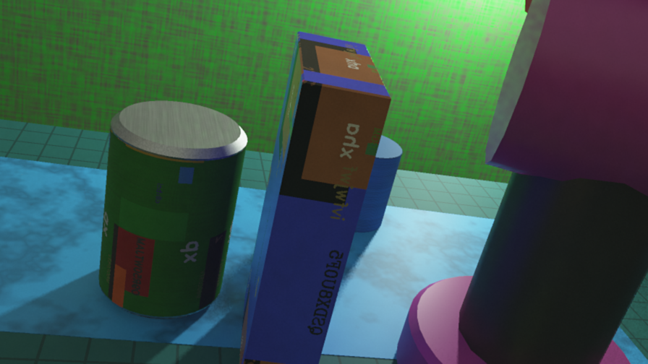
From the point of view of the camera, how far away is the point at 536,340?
0.319 meters

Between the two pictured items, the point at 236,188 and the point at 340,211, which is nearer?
the point at 340,211

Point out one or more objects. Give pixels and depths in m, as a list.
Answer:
- can (168,207): 0.331 m
- box (312,198): 0.275 m

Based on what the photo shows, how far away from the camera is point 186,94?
35.80 inches

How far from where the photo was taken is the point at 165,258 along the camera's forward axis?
0.344 m

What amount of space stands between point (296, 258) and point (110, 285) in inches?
5.30

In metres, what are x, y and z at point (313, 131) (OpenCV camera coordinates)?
(-0.004, -0.021, 0.261)

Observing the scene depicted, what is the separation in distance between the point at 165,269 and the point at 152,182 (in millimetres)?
53

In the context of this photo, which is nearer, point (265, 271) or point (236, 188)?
point (265, 271)

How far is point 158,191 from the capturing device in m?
0.326

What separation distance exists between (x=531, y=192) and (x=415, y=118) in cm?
69.2

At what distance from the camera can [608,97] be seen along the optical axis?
25.7cm

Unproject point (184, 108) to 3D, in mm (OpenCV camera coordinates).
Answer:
(-81, -43, 369)

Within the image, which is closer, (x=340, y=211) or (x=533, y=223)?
(x=340, y=211)

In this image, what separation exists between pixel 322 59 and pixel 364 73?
21mm

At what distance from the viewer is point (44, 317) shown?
34.8 cm

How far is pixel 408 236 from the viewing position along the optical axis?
0.523 meters

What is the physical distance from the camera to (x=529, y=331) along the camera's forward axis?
12.57 inches
